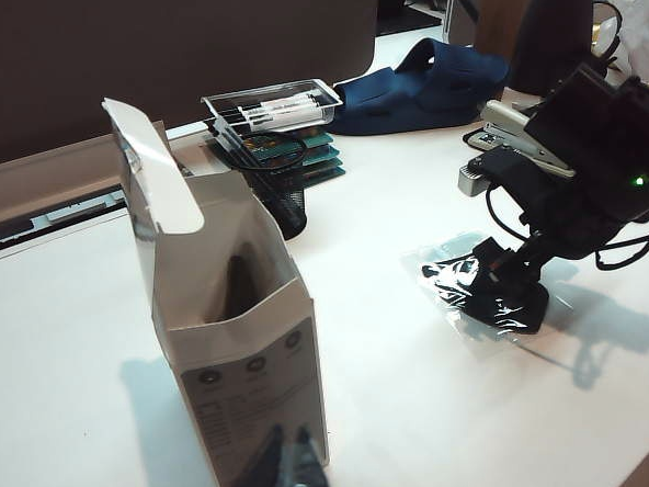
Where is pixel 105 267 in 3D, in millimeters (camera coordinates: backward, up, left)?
(-546, -26, 236)

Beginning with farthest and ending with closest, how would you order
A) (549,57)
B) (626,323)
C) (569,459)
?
(549,57) > (626,323) > (569,459)

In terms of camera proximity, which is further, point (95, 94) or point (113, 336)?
point (95, 94)

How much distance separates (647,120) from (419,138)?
17.94 inches

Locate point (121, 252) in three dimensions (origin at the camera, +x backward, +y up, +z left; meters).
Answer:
(-0.564, -0.010, 0.227)

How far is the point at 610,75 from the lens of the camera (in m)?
0.860

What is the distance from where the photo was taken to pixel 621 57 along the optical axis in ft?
2.754

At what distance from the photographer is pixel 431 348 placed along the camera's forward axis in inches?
17.76

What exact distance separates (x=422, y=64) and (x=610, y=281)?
45.6 centimetres

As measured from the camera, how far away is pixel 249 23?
0.736m

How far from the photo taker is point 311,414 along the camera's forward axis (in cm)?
31.6

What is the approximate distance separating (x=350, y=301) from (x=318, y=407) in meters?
0.191

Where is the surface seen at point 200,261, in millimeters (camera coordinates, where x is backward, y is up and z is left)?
(-351, -13, 87)

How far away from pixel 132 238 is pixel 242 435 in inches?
14.23

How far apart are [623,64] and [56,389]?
943 millimetres

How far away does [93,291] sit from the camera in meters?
0.516

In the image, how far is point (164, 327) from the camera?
8.95 inches

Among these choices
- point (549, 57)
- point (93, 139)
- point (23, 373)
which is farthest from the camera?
point (549, 57)

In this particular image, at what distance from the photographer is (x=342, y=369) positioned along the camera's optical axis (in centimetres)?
43.4

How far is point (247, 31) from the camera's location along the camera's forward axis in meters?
0.741

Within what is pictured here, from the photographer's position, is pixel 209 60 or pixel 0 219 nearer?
pixel 0 219

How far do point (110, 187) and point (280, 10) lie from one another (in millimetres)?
360

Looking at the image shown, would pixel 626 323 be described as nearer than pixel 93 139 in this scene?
Yes
